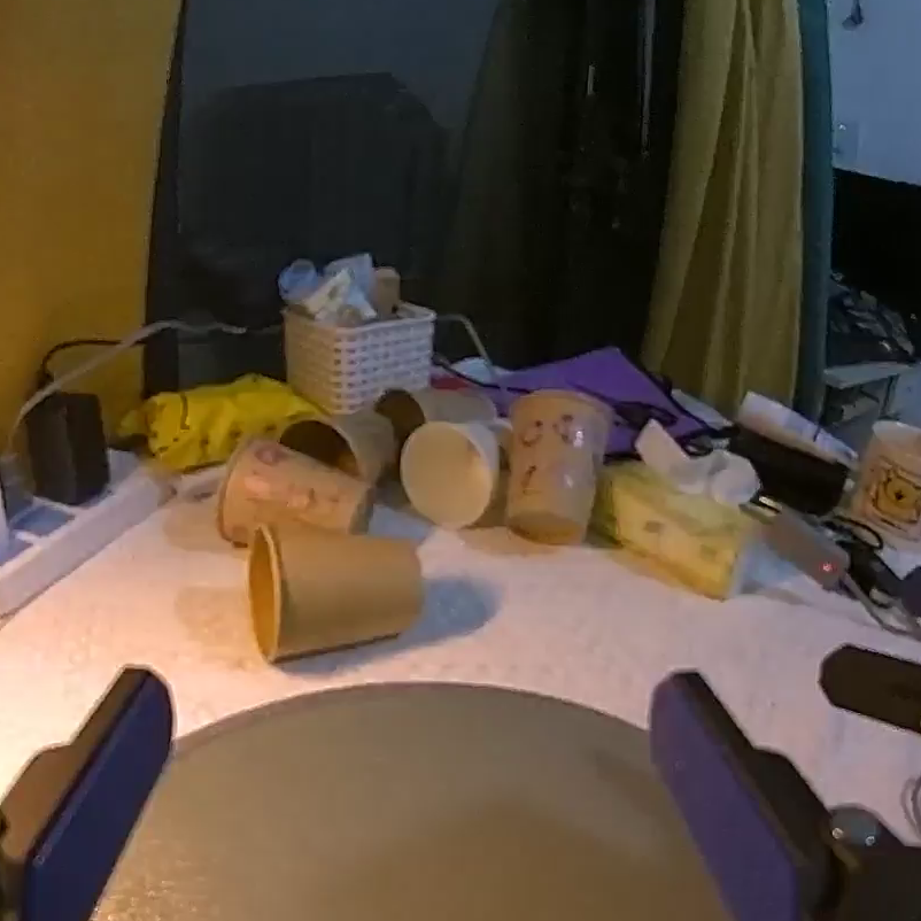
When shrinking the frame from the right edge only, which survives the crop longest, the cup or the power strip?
the power strip
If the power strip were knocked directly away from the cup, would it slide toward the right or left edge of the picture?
left
